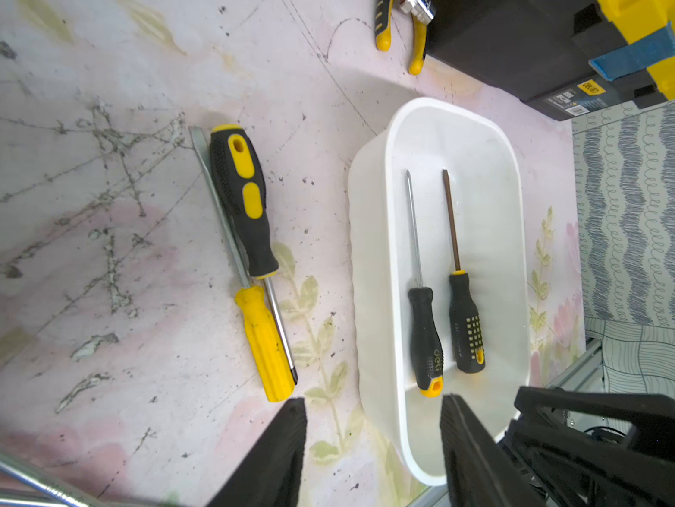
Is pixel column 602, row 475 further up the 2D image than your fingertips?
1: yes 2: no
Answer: 2
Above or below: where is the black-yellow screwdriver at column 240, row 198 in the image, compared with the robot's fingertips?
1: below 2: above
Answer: 2
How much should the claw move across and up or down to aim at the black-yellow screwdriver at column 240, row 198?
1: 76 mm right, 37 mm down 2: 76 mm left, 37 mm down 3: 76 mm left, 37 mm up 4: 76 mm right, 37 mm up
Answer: 3
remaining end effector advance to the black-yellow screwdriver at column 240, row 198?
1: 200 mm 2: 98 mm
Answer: 2
